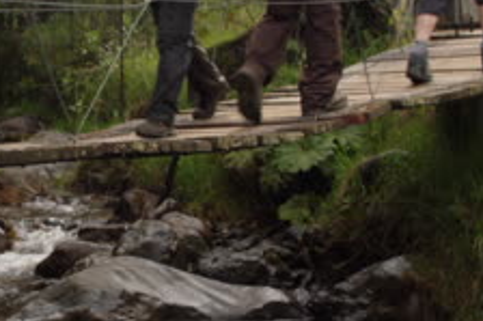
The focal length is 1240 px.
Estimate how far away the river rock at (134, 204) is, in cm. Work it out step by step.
Opposite edges: (116, 203), (159, 203)
Real size ≈ 34.5 cm
Size in the image = 159 − 116 = 43 px
Depth = focal length × real size / size in the image = 1240 × 34.5 / 43 = 994.9 cm
